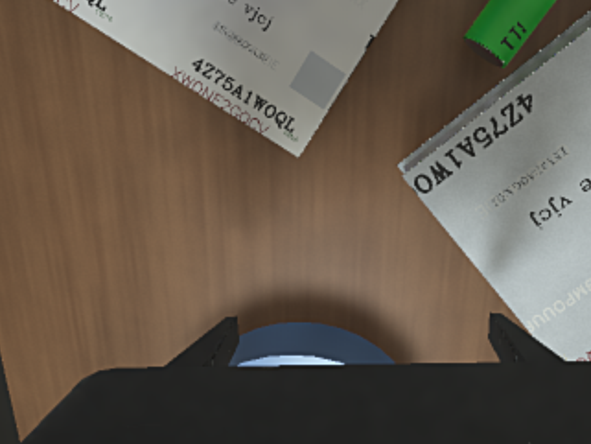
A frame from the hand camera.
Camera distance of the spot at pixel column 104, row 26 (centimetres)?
The depth of the spot at pixel column 104, row 26 is 15.4cm.
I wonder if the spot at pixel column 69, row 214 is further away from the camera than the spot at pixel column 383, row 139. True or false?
True
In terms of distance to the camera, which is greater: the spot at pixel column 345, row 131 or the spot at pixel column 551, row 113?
Of the pair the spot at pixel column 345, row 131 and the spot at pixel column 551, row 113, the one farther out is the spot at pixel column 345, row 131.
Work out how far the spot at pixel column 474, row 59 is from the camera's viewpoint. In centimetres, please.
By my estimate, the spot at pixel column 474, row 59 is 15.1cm from the camera.
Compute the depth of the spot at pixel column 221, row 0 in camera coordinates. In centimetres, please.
Relative to the camera, the spot at pixel column 221, row 0 sits at a depth of 14.6cm.
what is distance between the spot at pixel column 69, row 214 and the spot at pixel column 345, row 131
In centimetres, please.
The actual distance between the spot at pixel column 69, row 214 and the spot at pixel column 345, row 131 is close to 11.9cm.
